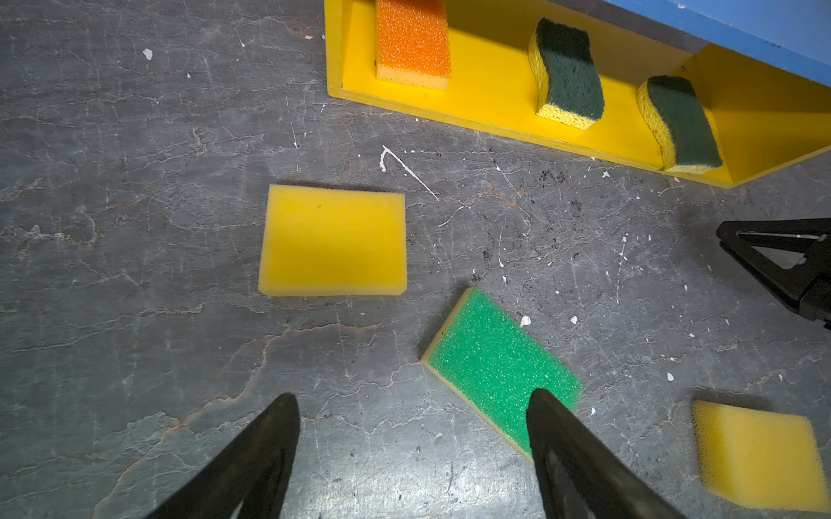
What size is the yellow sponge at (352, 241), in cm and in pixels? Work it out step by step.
Real size ~ 9.7 cm
Edges: (263, 240), (405, 242)
Size in pixels = sqrt((405 - 263)**2 + (242 - 240)**2) = 142 px
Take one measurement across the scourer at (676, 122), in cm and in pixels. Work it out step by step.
Real size ~ 12.0 cm
Edges: (657, 76), (698, 173)
Size in pixels = sqrt((698 - 657)**2 + (173 - 76)**2) = 105 px
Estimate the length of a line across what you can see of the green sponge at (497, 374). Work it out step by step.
Real size ~ 7.0 cm
Edges: (470, 405), (531, 338)
Size in pixels = sqrt((531 - 470)**2 + (405 - 338)**2) = 91 px
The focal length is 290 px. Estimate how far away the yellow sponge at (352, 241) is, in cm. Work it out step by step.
Distance from the camera = focal length * real size / size in pixels = 290 * 9.7 / 142 = 19.8 cm
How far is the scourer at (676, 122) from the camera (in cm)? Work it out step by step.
Distance from the camera = focal length * real size / size in pixels = 290 * 12.0 / 105 = 33.1 cm
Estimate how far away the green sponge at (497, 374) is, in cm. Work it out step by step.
Distance from the camera = focal length * real size / size in pixels = 290 * 7.0 / 91 = 22.3 cm
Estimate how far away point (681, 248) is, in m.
0.331
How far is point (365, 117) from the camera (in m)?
0.272
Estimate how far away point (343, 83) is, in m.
0.256
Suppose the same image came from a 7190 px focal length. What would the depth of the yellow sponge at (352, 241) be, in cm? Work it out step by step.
Distance from the camera = focal length * real size / size in pixels = 7190 * 9.7 / 142 = 491.1 cm
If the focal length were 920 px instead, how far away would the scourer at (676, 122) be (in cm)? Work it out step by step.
Distance from the camera = focal length * real size / size in pixels = 920 * 12.0 / 105 = 105.1 cm
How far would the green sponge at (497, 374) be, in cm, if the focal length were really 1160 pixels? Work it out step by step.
Distance from the camera = focal length * real size / size in pixels = 1160 * 7.0 / 91 = 89.2 cm
